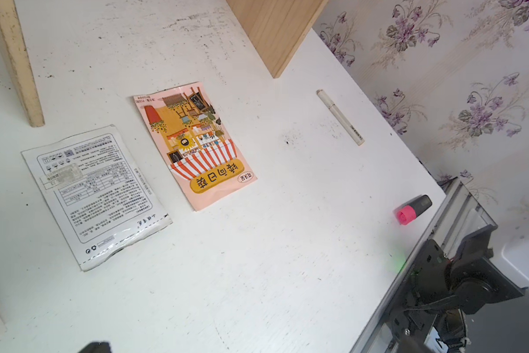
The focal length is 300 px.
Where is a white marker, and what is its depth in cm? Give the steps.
Location: (324, 96)
Edges: (318, 89), (362, 144)
Apparent size = √((362 − 318)² + (144 − 89)²) = 70 px
Real size ≈ 13.3 cm
Distance = focal length × real size / apparent size = 300 × 13.3 / 70 = 57.0 cm
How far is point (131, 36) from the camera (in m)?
0.46
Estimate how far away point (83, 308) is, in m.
0.30
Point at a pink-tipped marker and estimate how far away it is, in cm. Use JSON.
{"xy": [415, 206], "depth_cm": 56.7}
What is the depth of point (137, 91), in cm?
42.7
